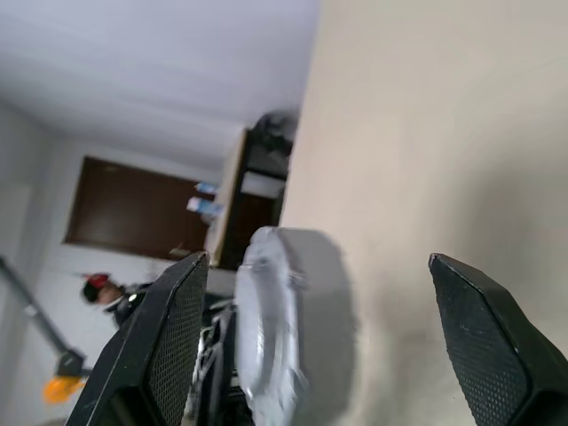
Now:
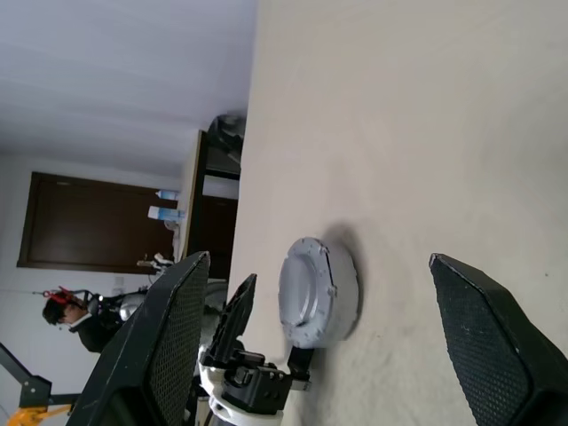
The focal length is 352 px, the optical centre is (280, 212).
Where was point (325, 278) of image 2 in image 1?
moved
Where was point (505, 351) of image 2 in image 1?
on the gripper
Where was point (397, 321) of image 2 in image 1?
hidden
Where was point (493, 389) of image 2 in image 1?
on the gripper
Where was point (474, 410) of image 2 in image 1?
on the gripper
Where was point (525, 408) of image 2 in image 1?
on the gripper
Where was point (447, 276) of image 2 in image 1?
on the gripper
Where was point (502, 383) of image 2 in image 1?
on the gripper
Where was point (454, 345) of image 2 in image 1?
on the gripper
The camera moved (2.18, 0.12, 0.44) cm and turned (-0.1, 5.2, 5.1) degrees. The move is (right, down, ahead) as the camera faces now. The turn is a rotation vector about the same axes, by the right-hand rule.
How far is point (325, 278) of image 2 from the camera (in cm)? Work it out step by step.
Match in image 1: it moved, so can't triangulate
Estimated depth ≈ 26.5 cm
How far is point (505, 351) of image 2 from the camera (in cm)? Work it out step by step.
Match in image 1: it moves with the camera, so can't triangulate
Estimated depth ≈ 6.9 cm
